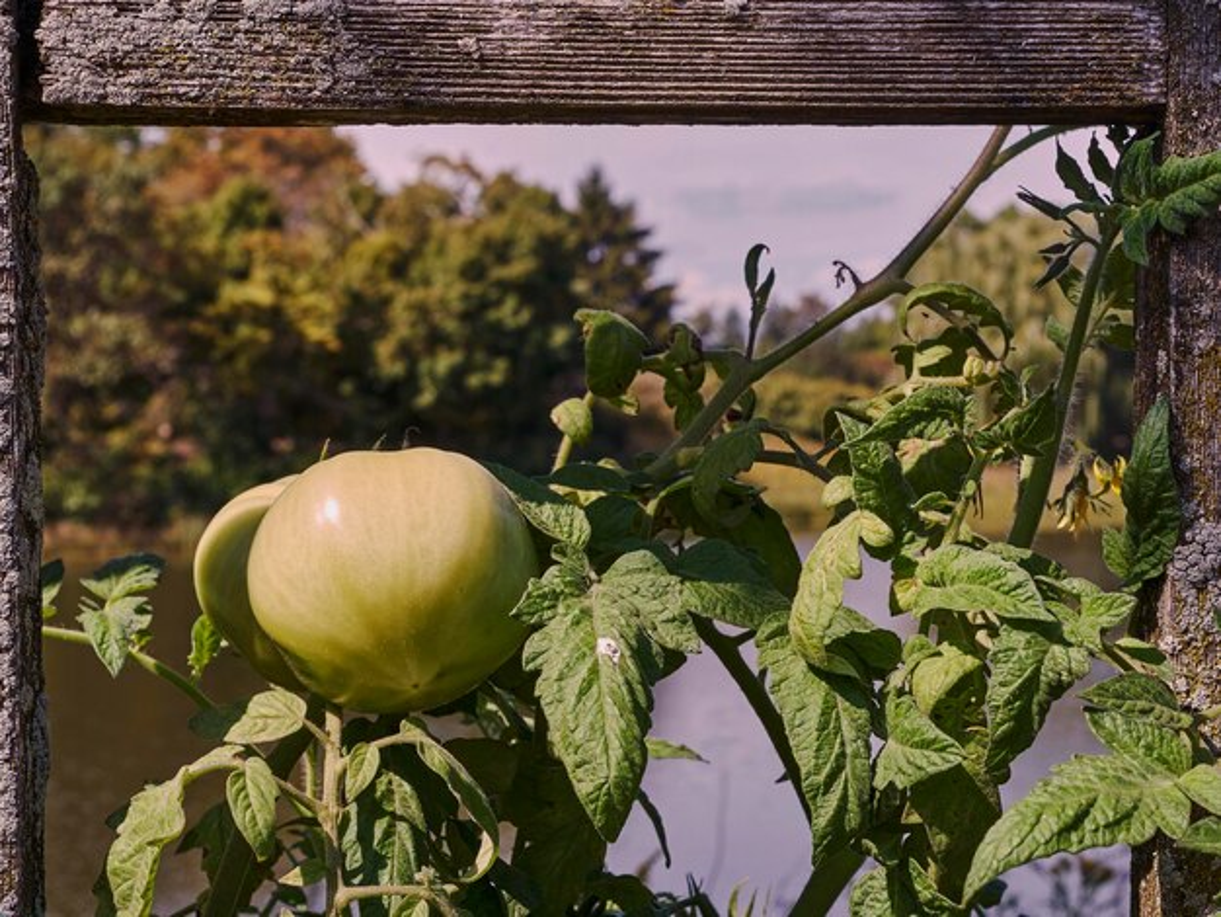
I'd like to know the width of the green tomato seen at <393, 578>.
8 cm
